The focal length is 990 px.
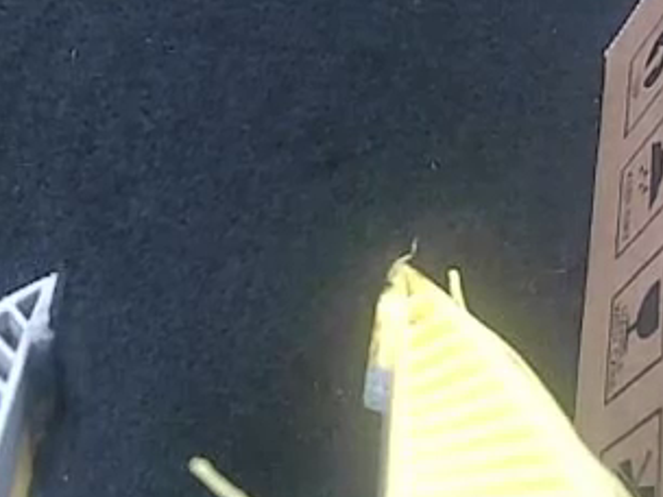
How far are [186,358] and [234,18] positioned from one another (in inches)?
3.56

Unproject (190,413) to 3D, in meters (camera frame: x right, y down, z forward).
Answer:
(-0.027, 0.031, 0.190)

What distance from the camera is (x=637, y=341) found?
0.614 ft

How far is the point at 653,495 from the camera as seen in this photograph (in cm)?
16.3

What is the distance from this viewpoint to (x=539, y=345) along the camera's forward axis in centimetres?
21.3

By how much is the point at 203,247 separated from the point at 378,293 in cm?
3.7

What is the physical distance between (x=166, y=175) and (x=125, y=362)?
4.4 cm

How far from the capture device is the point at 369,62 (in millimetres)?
242

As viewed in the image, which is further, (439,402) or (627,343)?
(627,343)

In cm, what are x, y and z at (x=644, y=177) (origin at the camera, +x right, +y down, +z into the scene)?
(6.0, -1.4, 20.5)

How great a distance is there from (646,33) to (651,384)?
0.088 meters

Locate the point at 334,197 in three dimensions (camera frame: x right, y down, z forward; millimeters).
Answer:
(1, -11, 220)

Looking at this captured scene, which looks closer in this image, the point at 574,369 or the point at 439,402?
the point at 439,402

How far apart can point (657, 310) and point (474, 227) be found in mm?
51

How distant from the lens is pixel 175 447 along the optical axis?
0.609ft

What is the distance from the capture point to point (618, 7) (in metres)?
0.269

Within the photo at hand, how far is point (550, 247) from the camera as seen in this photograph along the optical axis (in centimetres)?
22.6

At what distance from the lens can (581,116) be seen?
0.247 meters

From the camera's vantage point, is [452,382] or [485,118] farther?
[485,118]

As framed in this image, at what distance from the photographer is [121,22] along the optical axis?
0.758 feet
